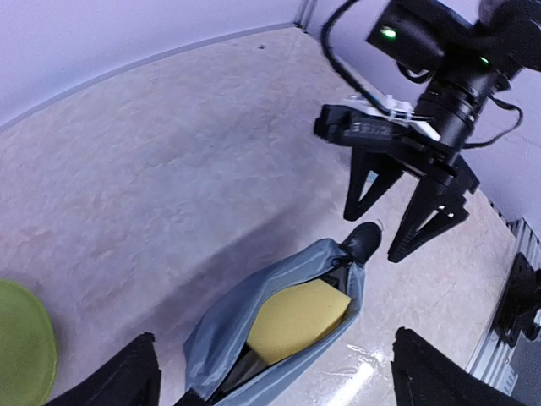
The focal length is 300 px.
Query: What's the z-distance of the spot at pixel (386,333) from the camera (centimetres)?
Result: 32.3 centimeters.
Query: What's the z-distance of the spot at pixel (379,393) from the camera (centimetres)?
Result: 28.3 centimeters.
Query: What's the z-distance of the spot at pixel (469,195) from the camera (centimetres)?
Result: 49.0 centimeters.
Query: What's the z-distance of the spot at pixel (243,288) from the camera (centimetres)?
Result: 24.1 centimeters.
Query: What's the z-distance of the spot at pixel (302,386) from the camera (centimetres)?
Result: 27.3 centimeters.
